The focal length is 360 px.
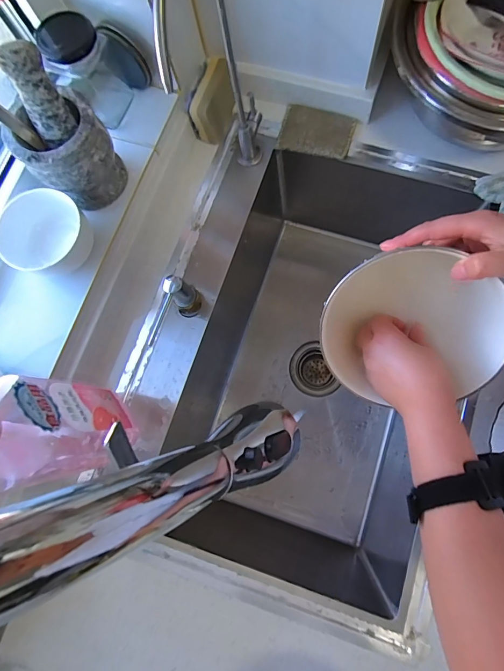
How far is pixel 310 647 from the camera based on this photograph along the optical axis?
422mm

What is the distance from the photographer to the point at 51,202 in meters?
0.477

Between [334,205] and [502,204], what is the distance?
291mm

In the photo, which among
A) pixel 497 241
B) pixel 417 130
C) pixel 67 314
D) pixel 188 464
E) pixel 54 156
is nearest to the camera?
pixel 188 464

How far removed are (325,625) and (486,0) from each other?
2.791 ft

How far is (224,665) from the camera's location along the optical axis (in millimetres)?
428

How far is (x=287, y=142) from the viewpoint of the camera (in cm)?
57.1

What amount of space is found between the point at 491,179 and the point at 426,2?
0.813 ft

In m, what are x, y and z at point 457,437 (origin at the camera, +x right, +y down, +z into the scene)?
(0.174, 0.087, 0.287)

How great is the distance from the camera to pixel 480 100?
439 millimetres

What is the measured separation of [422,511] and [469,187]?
49.3cm

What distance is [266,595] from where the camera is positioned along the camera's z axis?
0.449m

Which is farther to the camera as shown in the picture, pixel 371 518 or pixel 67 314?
pixel 371 518

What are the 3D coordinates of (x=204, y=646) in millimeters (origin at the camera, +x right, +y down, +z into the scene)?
(-56, 376, 433)

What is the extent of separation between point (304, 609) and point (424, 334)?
14.62 inches

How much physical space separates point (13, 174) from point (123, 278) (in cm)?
17.3

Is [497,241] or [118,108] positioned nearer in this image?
[497,241]

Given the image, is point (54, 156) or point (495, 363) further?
point (54, 156)

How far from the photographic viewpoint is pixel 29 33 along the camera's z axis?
0.479m

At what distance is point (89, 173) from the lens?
45.5 centimetres

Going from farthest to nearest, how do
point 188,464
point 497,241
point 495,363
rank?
point 495,363 → point 497,241 → point 188,464

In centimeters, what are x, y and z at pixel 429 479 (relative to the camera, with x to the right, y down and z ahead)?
(14.3, 11.6, 27.5)

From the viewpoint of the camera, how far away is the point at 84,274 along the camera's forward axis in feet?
1.637
